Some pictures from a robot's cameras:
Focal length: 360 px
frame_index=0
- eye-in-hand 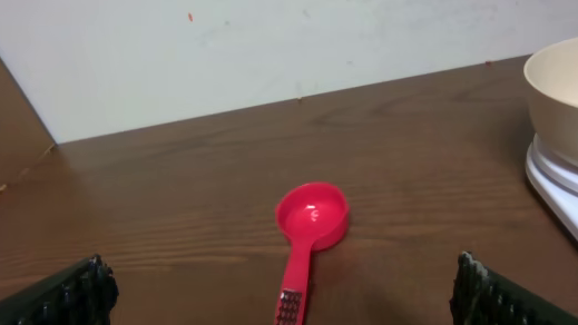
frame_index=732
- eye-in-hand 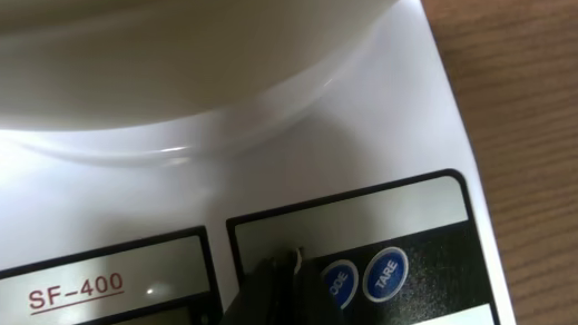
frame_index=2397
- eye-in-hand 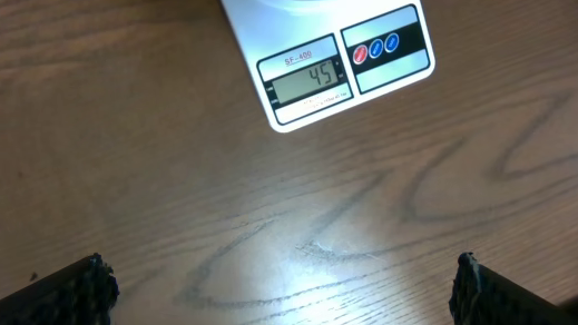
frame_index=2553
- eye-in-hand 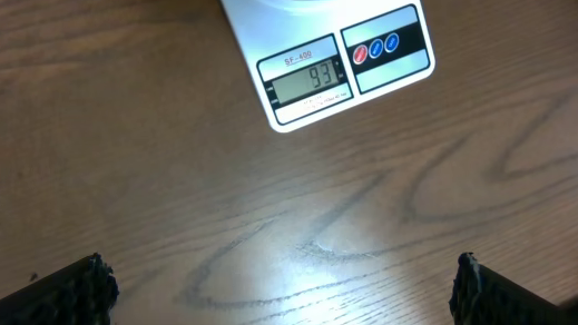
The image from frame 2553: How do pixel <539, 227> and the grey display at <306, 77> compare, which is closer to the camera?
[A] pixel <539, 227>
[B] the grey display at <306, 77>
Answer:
B
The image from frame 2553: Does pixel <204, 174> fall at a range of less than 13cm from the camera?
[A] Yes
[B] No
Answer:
B
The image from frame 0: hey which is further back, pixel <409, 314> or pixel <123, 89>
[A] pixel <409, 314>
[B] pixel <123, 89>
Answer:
B
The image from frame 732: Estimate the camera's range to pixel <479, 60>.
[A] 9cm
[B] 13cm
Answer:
B
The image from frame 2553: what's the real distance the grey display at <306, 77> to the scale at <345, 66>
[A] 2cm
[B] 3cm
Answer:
B
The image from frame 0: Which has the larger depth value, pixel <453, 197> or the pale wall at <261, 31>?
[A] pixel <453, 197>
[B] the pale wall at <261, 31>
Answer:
B
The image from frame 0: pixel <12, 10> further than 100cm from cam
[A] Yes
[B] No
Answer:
B
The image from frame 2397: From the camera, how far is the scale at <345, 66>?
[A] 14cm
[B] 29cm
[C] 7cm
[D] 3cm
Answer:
B
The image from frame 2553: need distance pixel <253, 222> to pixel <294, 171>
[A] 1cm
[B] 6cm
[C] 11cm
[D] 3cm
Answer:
B
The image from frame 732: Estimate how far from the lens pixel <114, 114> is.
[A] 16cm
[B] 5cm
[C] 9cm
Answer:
C
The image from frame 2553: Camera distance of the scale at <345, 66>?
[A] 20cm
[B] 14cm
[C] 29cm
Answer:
C
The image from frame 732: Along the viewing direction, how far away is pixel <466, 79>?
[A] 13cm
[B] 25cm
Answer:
A
